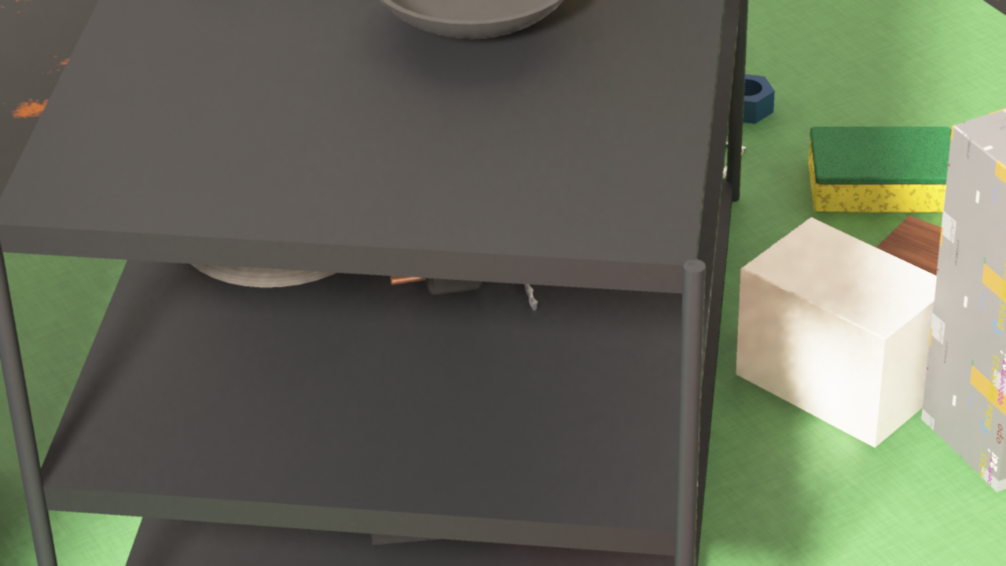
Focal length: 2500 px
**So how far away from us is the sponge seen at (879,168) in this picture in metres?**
~1.53 m

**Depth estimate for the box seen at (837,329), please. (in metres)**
~1.34 m

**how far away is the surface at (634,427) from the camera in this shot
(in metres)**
~1.14 m

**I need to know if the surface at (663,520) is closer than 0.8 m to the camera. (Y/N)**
N

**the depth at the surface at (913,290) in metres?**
~1.35 m

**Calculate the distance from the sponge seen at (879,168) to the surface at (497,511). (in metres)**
~0.52 m

